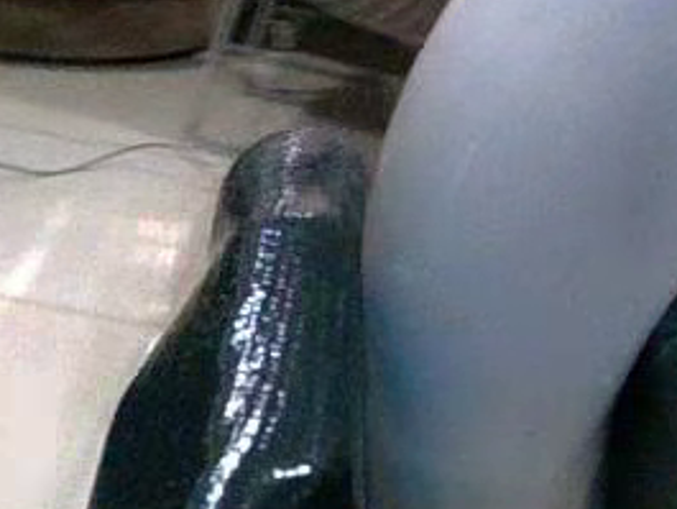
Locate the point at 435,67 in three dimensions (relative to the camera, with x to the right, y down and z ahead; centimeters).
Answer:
(0.7, -1.3, 7.2)

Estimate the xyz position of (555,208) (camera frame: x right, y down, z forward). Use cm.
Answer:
(1.4, -0.3, 6.5)

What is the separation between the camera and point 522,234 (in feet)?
0.216

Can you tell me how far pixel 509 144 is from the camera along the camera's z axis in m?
0.065

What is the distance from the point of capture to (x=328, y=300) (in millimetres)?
72

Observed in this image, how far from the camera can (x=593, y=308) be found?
0.216 feet

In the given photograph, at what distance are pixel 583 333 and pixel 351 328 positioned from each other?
0.015m

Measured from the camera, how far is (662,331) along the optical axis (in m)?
0.065

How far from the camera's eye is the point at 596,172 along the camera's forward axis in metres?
0.064

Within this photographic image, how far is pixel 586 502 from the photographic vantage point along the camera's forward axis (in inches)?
2.92

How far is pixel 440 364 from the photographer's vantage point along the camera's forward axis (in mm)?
71

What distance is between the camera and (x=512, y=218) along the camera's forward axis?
0.216 feet

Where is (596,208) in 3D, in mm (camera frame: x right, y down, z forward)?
(16, -3, 64)
